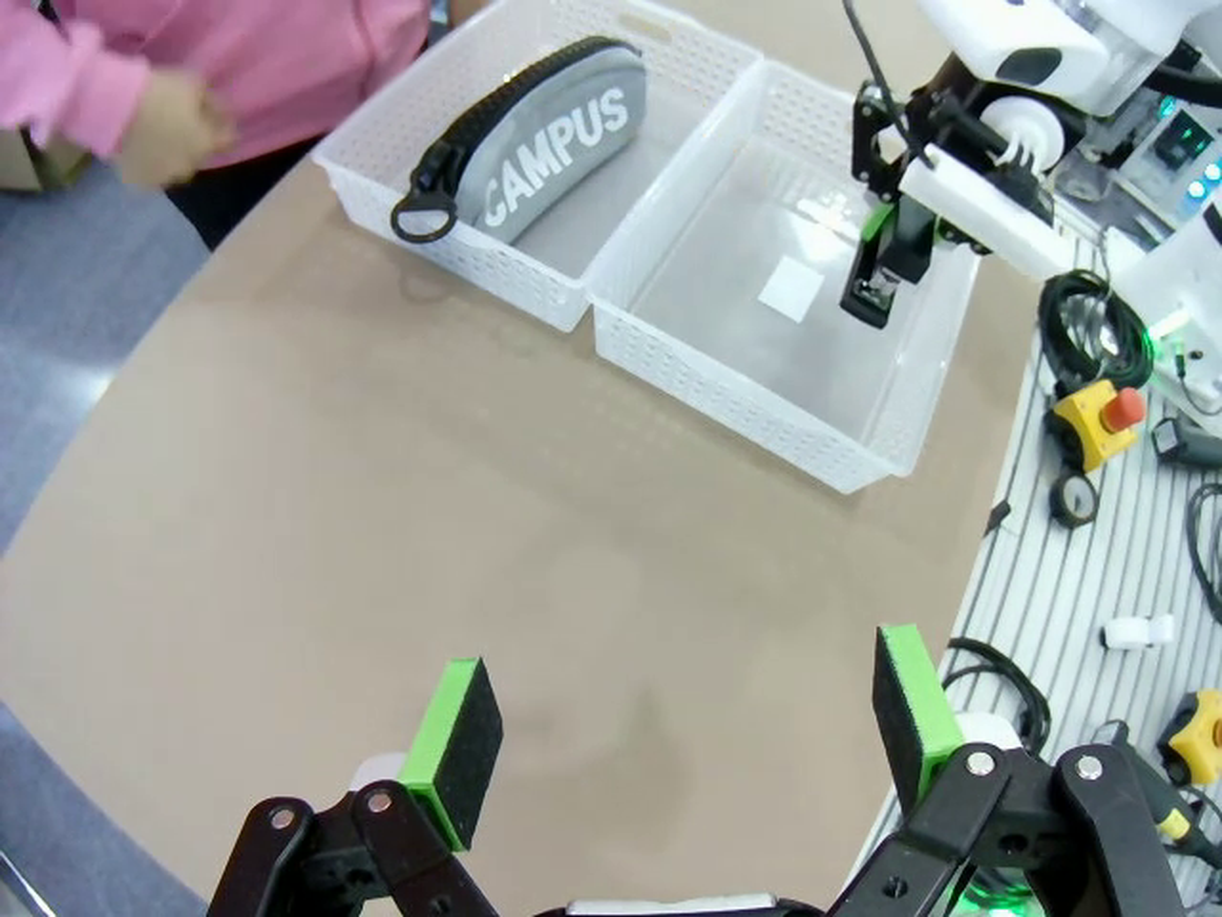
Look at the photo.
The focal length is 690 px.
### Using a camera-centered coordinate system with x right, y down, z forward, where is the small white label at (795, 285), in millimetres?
134, -137, 490

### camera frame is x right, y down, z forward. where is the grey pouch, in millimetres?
-57, -230, 442

